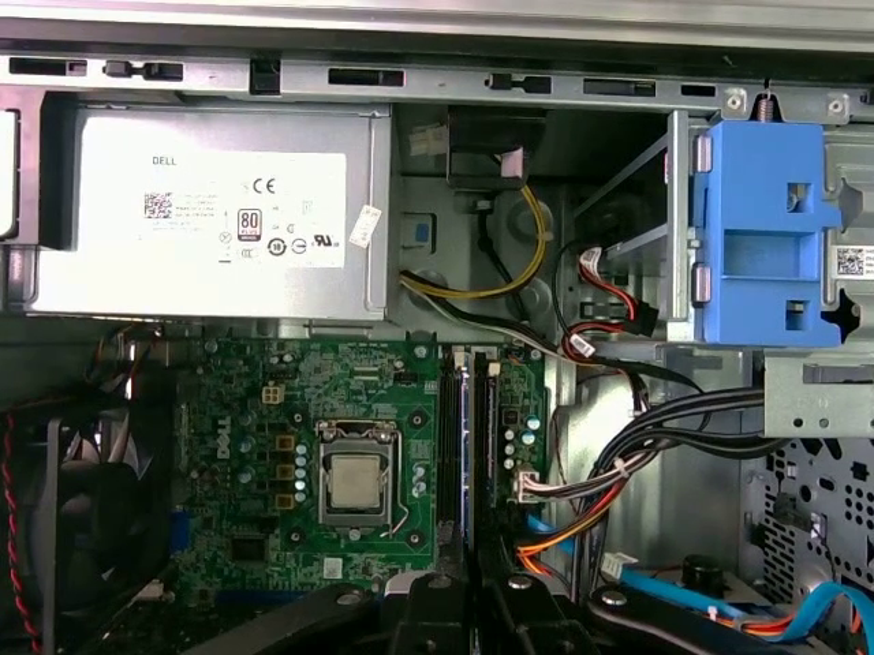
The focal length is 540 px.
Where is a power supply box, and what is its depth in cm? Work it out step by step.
Position in the image: (216, 210)
Edges: (72, 205), (386, 214)
Apparent size = √((386 - 72)² + (214 - 205)²) = 314 px
Physical size ≈ 11.6 cm
Depth = focal length · physical size / apparent size = 540 · 11.6 / 314 = 19.9 cm
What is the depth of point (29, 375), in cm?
20.9
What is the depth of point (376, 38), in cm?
18.5
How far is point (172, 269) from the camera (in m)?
0.20
